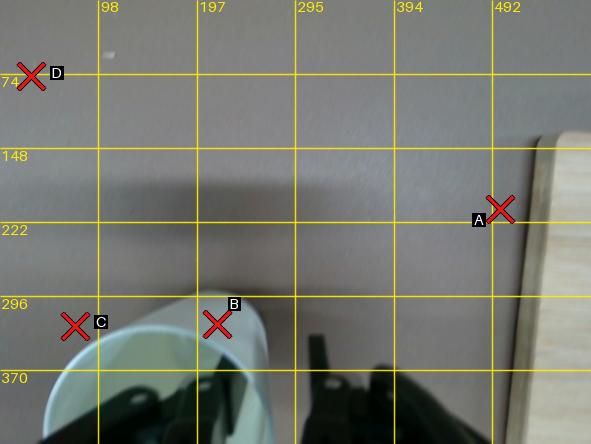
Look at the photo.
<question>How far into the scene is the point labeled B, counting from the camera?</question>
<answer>It's roughly 13.3 centimeters from the lens.</answer>
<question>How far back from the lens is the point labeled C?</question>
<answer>Estimated at 19.5 centimeters.</answer>
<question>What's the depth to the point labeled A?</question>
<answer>Somewhere near 19.0 centimeters.</answer>
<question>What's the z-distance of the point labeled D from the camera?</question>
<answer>Estimated at 18.6 centimeters.</answer>
